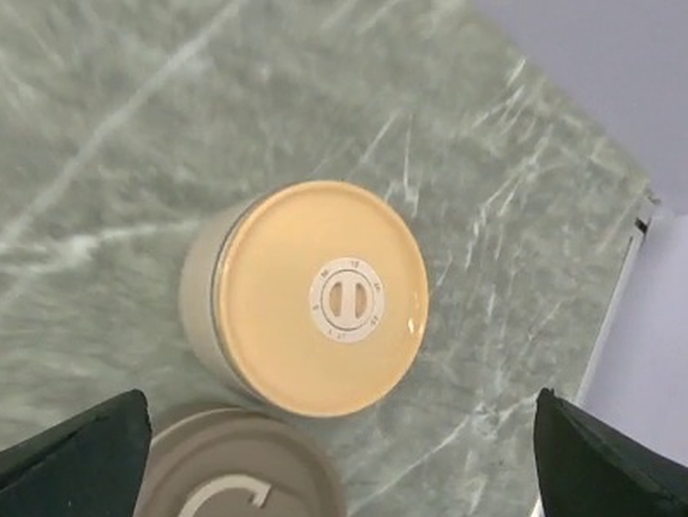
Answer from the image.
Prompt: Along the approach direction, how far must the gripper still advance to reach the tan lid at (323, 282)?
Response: 14.5 centimetres

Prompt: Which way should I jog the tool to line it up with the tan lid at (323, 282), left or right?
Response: left

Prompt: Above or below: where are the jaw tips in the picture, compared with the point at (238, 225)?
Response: below

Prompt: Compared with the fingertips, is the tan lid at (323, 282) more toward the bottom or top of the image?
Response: top

